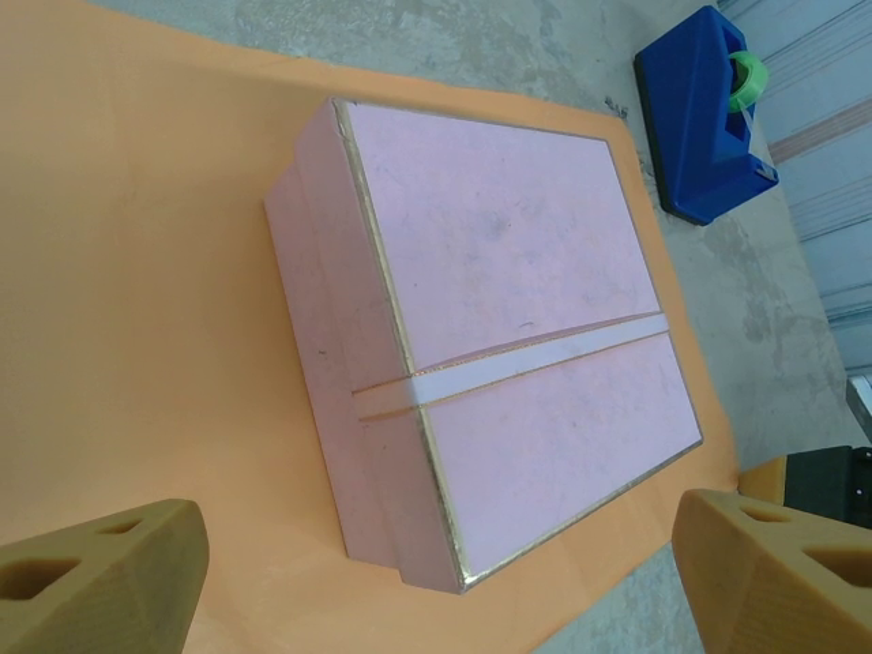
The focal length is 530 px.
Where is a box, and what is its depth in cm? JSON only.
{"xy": [495, 380], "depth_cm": 16.7}
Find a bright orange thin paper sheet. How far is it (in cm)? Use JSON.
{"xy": [153, 378], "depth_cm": 17.4}
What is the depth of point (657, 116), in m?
0.428
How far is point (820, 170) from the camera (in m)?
0.642
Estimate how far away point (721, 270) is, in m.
0.452
